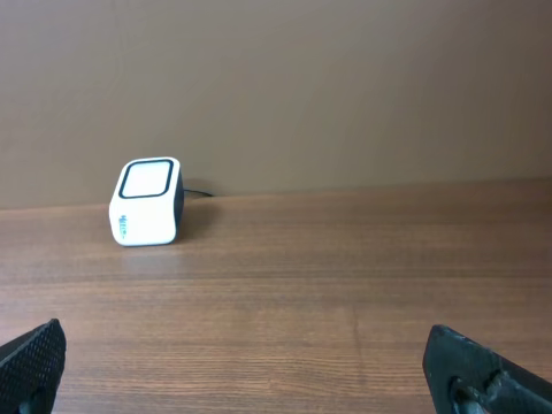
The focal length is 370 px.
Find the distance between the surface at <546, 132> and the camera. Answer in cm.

Around 60.2 cm

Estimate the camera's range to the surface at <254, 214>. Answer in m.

Around 0.577 m

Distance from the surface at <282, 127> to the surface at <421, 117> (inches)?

Around 8.4 in

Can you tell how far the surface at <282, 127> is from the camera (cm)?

Around 59.5 cm

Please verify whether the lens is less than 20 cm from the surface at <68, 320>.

No

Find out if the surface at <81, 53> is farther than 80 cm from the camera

No

